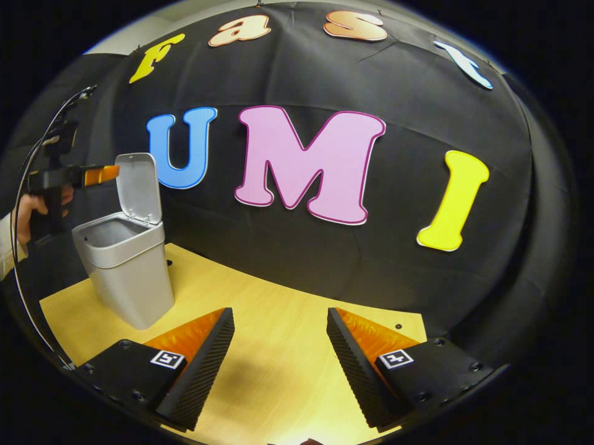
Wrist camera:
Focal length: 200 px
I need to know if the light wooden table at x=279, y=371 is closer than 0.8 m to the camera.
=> yes
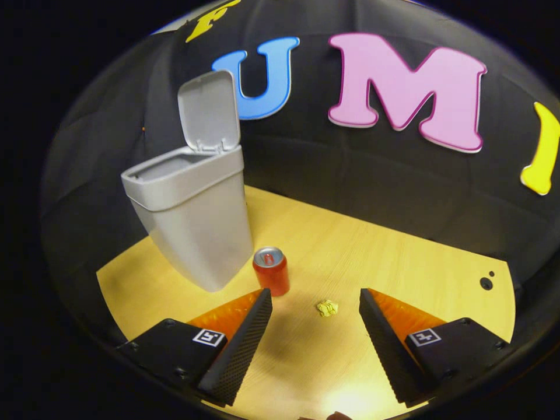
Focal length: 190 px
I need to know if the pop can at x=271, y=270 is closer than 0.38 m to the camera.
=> yes
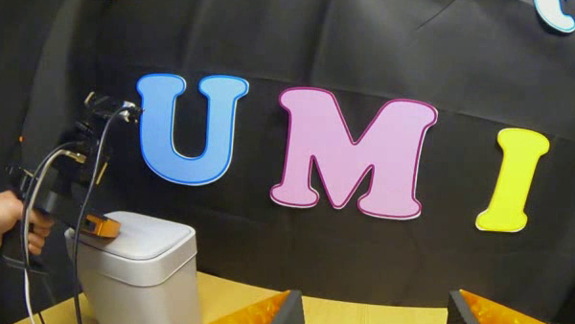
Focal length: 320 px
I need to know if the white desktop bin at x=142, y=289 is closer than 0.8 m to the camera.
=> yes
